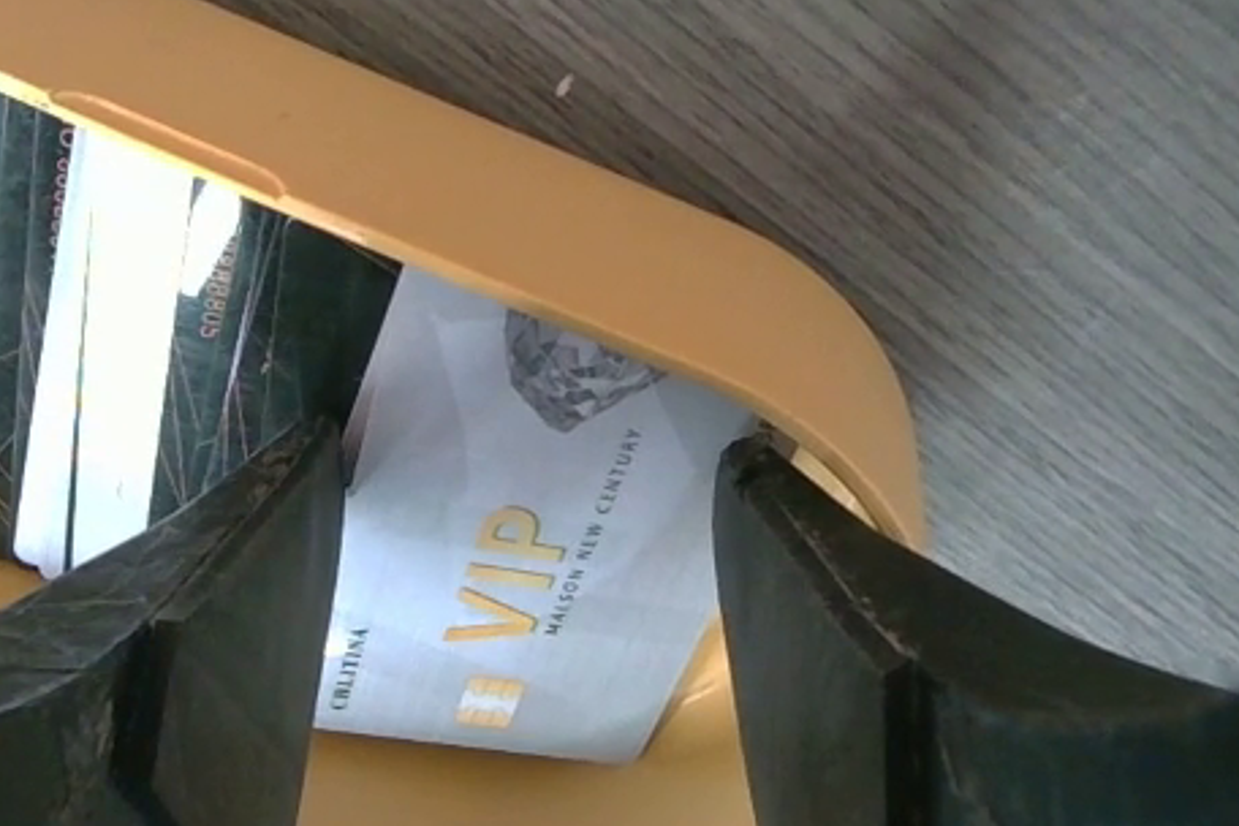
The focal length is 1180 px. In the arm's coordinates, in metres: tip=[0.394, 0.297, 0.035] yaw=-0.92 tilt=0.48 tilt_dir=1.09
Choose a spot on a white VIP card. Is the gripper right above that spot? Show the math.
White VIP card: at (525, 558)
Where the gripper would land: (524, 455)
Gap right in the image ≈ 0.000 m
Gap up in the image ≈ -0.016 m
Image right, in the arm's axes = (cos(yaw), sin(yaw)) = (cos(-0.92), sin(-0.92)) = (0.606, -0.796)
Image up, in the arm's axes = (-sin(yaw), cos(yaw)) = (0.796, 0.606)
Move = gap right * image right + gap up * image up = 0.000 * (0.606, -0.796) + (-0.016) * (0.796, 0.606) = (-0.013, -0.010) m
New position = tip + move = (0.394, 0.297) + (-0.013, -0.010) = (0.381, 0.287) m
Length of the move = sqrt((-0.013)^2 + (-0.010)^2) = 0.016 m
Lined up (within 0.02 m)? 0.016 < 0.02, so yes
